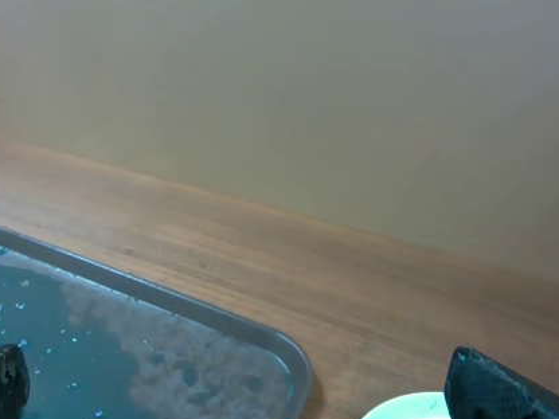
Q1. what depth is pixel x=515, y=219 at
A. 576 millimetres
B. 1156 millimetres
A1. A

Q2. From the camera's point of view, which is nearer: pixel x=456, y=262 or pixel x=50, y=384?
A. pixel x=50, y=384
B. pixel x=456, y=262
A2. A

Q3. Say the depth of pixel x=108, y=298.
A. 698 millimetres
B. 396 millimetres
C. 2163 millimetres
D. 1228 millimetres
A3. B

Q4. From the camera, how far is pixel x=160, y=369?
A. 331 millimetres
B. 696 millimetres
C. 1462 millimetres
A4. A

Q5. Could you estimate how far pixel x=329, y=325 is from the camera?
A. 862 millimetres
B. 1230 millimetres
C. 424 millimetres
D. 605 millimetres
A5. C

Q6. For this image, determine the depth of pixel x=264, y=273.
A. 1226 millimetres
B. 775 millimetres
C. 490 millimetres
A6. C

